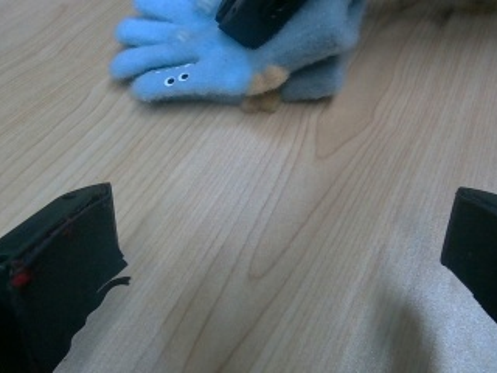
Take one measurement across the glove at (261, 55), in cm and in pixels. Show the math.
True span ~ 11.7 cm
Edge pixels: (115, 55), (347, 55)
Apparent span = 347 - 115 = 232 px
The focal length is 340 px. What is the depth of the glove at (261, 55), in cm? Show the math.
Distance from the camera = focal length * true span / apparent span = 340 * 11.7 / 232 = 17.1 cm
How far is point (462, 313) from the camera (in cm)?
10.3
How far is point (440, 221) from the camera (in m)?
0.12
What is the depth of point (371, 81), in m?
0.17
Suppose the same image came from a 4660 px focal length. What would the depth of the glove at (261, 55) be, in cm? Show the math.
Distance from the camera = focal length * true span / apparent span = 4660 * 11.7 / 232 = 235.0 cm
